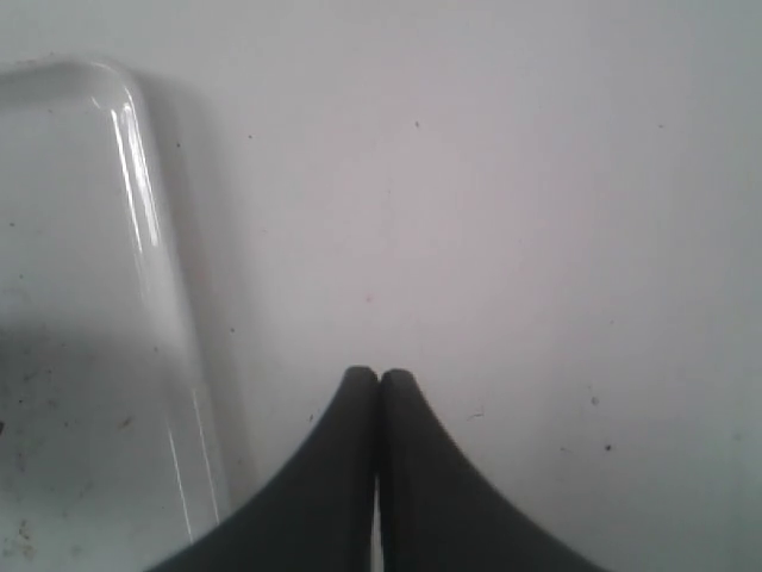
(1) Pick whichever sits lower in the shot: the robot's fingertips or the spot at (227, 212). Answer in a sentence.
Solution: The robot's fingertips are lower in the shot.
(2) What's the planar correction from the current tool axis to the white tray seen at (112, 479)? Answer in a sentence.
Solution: In the end effector's frame, pointing the fingers straight at the white tray seen at (112, 479) calls for a shift of 10.0 centimetres left and 8.4 centimetres down.
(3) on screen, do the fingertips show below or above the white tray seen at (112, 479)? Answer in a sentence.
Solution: In the frame, the fingertips are above the white tray seen at (112, 479).
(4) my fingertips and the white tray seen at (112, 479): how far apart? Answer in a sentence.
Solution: Measured from the fingertips, the white tray is 15.3 centimetres away.
